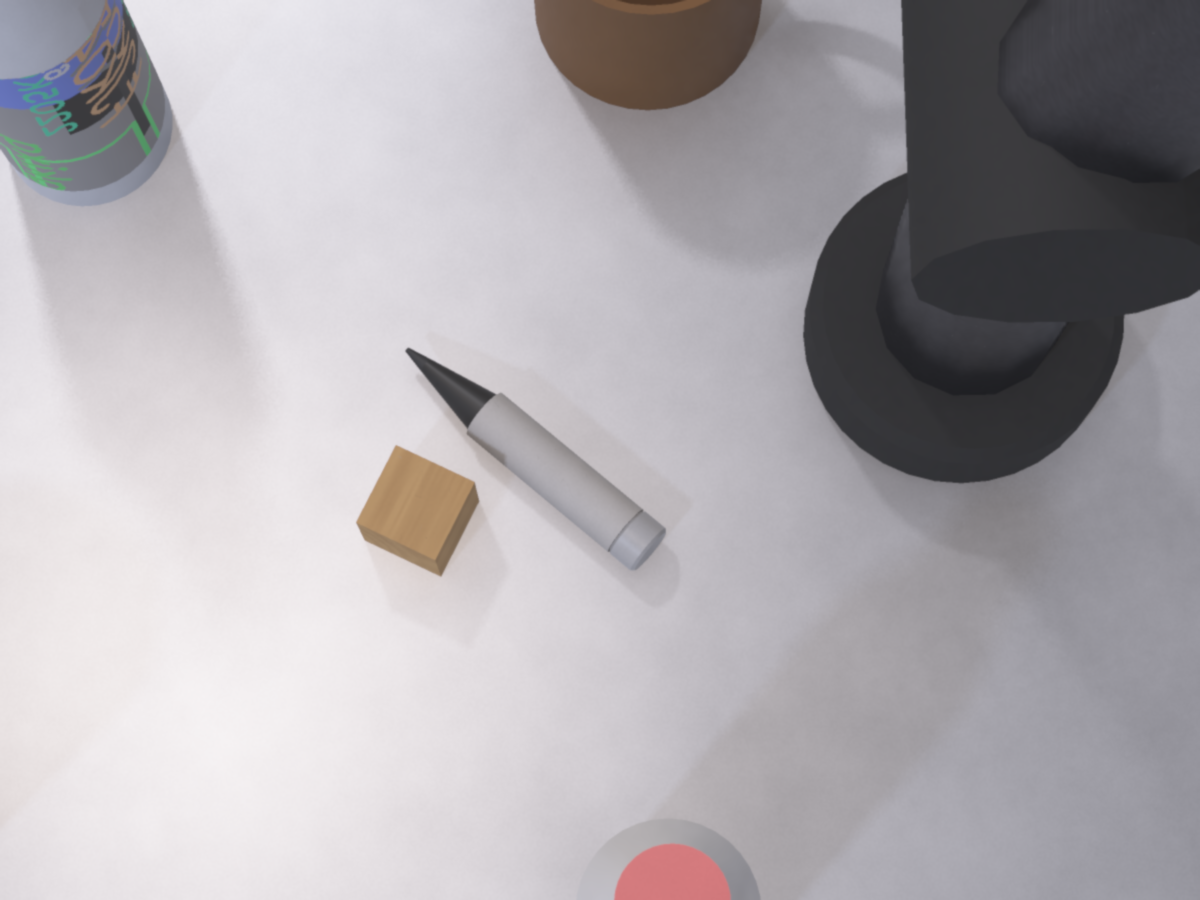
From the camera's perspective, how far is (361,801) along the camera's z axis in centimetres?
77.8

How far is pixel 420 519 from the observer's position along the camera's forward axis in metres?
0.77

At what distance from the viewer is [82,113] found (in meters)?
0.76

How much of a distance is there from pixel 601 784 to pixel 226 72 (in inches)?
10.89

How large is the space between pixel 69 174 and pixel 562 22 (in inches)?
6.65

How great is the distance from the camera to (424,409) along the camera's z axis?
31.84 inches

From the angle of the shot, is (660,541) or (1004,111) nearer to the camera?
(1004,111)

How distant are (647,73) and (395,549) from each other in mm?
177

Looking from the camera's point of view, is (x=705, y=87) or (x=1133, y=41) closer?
(x=1133, y=41)

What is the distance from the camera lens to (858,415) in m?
0.78

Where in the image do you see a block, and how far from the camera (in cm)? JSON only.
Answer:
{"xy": [418, 510], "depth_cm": 77.2}

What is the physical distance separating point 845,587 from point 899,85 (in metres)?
0.18

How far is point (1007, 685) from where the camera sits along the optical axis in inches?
30.93

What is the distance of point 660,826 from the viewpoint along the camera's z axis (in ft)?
2.19

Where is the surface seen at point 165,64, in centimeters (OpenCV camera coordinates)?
(-15.0, -13.3, 83.9)

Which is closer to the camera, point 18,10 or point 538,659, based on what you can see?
point 18,10

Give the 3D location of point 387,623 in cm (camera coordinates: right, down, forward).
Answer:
(-6.9, 5.6, 79.2)

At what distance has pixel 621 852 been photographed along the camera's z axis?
0.66 meters
